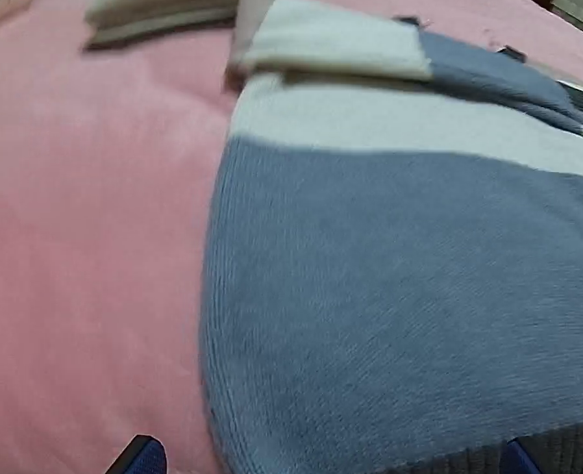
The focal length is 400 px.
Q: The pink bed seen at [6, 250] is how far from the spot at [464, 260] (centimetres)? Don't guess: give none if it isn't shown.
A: Looks like 24.9 centimeters.
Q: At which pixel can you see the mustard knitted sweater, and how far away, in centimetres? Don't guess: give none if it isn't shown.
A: none
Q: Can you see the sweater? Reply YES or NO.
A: YES.
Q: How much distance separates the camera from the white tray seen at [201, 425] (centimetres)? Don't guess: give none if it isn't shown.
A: none
